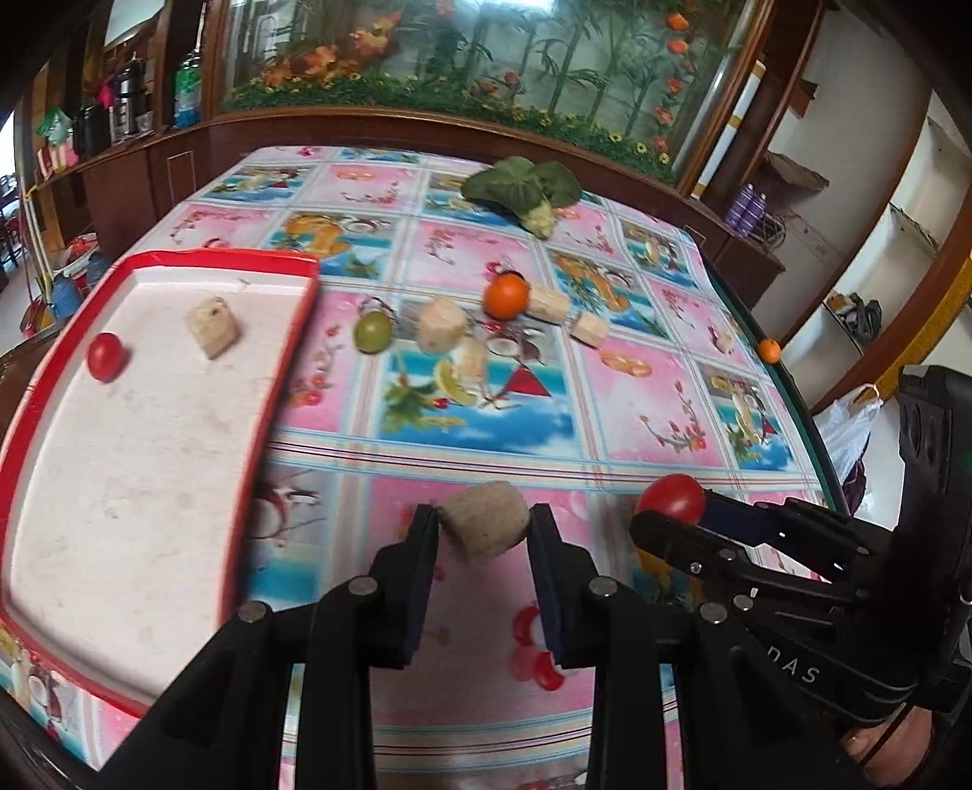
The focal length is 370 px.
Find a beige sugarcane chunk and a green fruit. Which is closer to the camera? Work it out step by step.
Beige sugarcane chunk: pixel (489, 520), depth ≈ 11.3 cm
Green fruit: pixel (372, 332), depth ≈ 21.8 cm
Compare the depths: 11.3 < 21.8
Closer: beige sugarcane chunk
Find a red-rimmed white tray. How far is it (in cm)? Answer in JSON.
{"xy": [280, 363], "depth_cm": 17.2}
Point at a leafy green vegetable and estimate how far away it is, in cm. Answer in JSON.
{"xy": [523, 186], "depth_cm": 36.3}
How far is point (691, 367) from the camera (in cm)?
32.2
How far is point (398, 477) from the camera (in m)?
0.188
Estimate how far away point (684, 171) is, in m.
1.028
